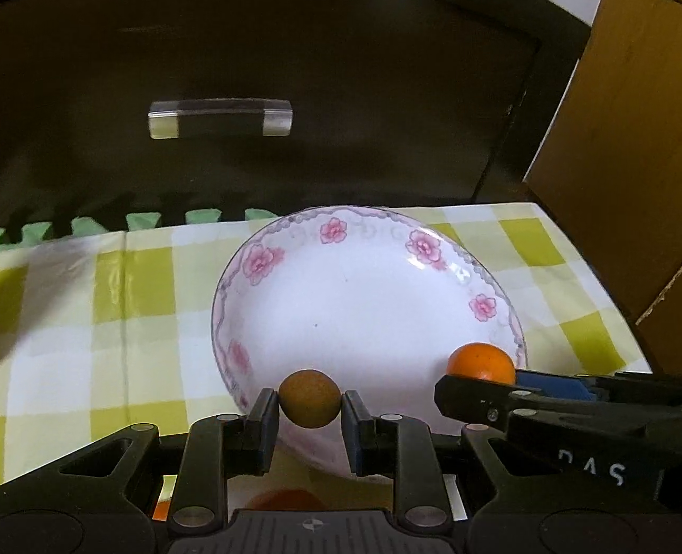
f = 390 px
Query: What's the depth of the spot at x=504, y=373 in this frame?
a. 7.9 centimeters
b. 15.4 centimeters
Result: b.
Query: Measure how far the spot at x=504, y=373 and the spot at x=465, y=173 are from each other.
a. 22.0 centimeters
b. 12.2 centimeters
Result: a.
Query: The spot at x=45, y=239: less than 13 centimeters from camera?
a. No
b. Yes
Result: a.
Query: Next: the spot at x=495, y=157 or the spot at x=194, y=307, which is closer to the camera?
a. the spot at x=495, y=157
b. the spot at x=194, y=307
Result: b.
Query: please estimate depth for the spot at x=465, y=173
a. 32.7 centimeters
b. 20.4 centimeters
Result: a.
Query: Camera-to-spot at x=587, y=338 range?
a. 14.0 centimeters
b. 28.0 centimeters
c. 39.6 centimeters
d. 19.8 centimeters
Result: b.
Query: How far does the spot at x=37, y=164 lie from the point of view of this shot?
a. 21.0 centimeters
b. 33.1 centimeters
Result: a.
